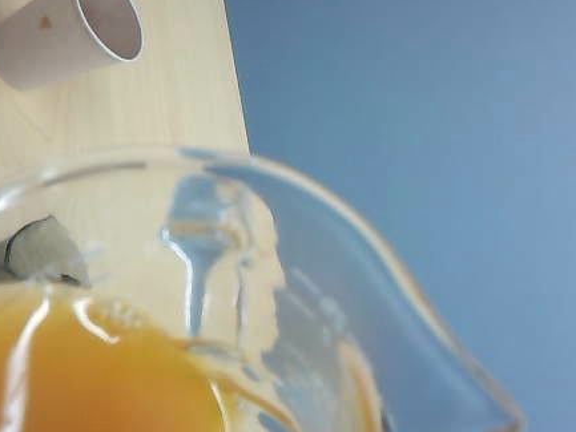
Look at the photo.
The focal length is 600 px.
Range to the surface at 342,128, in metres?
1.73 meters
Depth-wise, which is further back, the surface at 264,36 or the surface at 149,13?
the surface at 264,36
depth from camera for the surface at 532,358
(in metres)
1.42 meters
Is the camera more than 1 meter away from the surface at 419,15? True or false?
true
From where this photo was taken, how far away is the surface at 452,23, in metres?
1.61 meters
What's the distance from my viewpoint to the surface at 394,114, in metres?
1.65 meters
